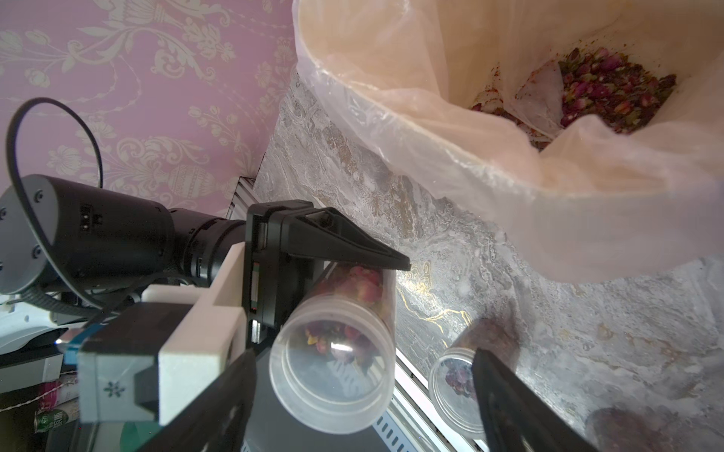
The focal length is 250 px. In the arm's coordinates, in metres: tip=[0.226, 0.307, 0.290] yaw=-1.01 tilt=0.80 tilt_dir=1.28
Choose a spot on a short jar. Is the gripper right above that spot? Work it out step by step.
Short jar: pixel (372, 298)
Where the gripper would land: (380, 355)
Gap right in the image ≈ -0.013 m
Gap up in the image ≈ 0.019 m
Image right, in the arm's axes = (cos(yaw), sin(yaw)) = (cos(-1.01), sin(-1.01)) = (0.532, -0.847)
Image up, in the arm's axes = (-sin(yaw), cos(yaw)) = (0.847, 0.532)
Move = gap right * image right + gap up * image up = -0.013 * (0.532, -0.847) + 0.019 * (0.847, 0.532) = (0.009, 0.021) m
Goal = tip + move = (0.226, 0.307) + (0.009, 0.021) = (0.235, 0.328) m
Distance to move = sqrt(0.009^2 + 0.021^2) = 0.023 m
Lined up (within 0.02 m)? 0.023 >= 0.02, so no
